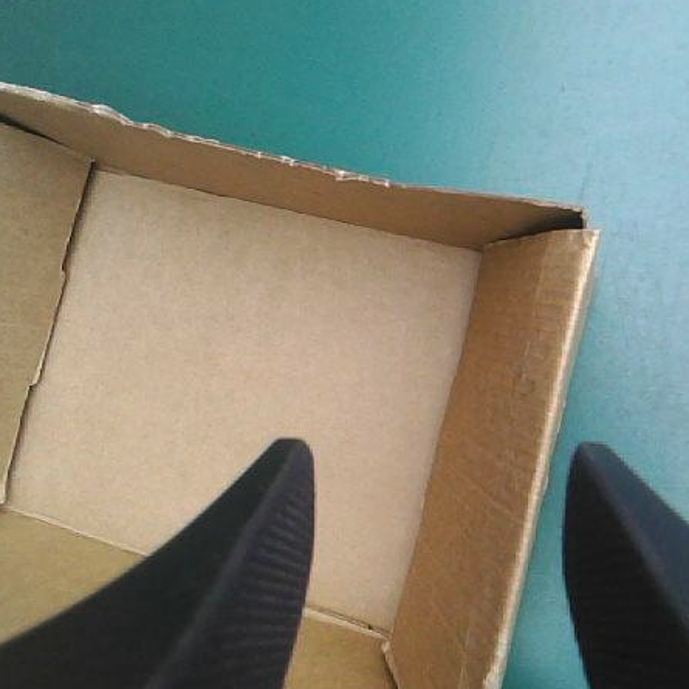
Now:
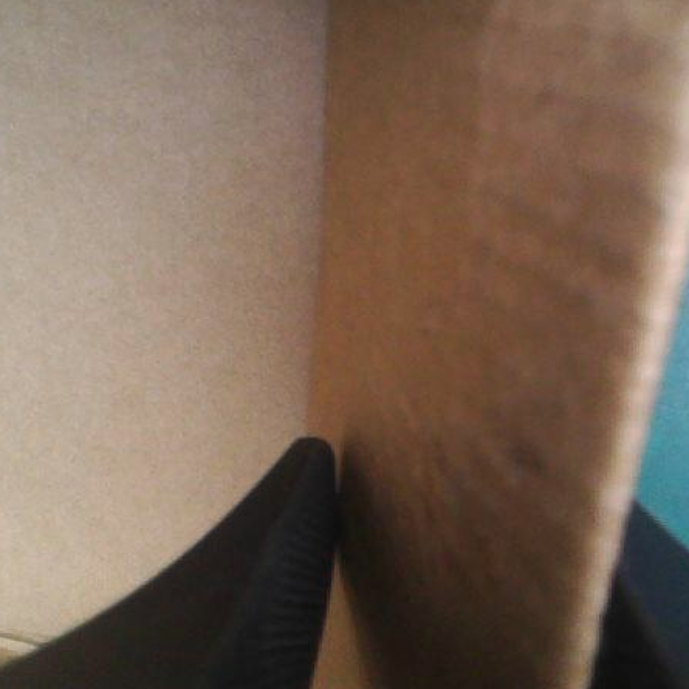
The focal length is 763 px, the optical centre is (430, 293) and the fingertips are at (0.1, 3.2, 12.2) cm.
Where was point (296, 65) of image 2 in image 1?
[461, 287]
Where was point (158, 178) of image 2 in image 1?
[390, 331]
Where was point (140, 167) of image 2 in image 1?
[383, 326]
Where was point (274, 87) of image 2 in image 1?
[450, 296]
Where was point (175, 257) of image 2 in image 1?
[390, 368]
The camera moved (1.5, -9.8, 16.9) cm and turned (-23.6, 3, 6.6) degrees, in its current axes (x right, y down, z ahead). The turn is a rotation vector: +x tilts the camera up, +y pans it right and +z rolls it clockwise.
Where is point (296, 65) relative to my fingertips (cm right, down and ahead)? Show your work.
Match in image 1: (461, 287)
Lens distortion: small
Without the rotation = (461, 287) rotated by (23.6, -3, -6.6) degrees = (401, -48)
Shift in y = -48 - 65 = -113 px
Pixels from centre = -48 - 293 = -341 px
Depth = (focal length * move down - pixels from centre * move ahead) / shift = (763 * (-9.8) - (-341) * 16.9) / (-113) = (-7477.4 - (-5762.9)) / (-113) = -1714.5 / (-113) = 15.2 cm
Right of the camera = (x - centre x) * depth / focal length = (296 - 430) * 15.2 / 763 = -2.7 cm
Down from the camera = (y - centre y) * depth / focal length = (65 - 293) * 15.2 / 763 = -4.5 cm
From the fingertips = (right, down, depth) - fingertips = (-2.7, -4.5, 15.2) - (0.1, 3.2, 12.2) = (-2.8, -7.7, 3.0) cm
Would the fingertips close on that exact spot? no
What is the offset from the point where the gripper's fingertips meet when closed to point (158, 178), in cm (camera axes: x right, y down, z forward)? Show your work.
Match in image 1: (390, 331)
Lens distortion: small
Without the rotation = (390, 331) rotated by (23.6, -3, -6.6) degrees = (331, 11)
Shift in x = 331 - 158 = 173 px
Pixels from centre = 331 - 430 = -99 px
Depth = (focal length * move right - pixels from centre * move ahead) / shift = (763 * 1.5 - (-99) * 16.9) / 173 = (1144.5 - (-1673.1)) / 173 = 2817.6 / 173 = 16.3 cm
Right of the camera = (x - centre x) * depth / focal length = (158 - 430) * 16.3 / 763 = -5.8 cm
Down from the camera = (y - centre y) * depth / focal length = (178 - 293) * 16.3 / 763 = -2.5 cm
From the fingertips = (right, down, depth) - fingertips = (-5.8, -2.5, 16.3) - (0.1, 3.2, 12.2) = (-5.9, -5.7, 4.1) cm
Would the fingertips close on that exact spot? no
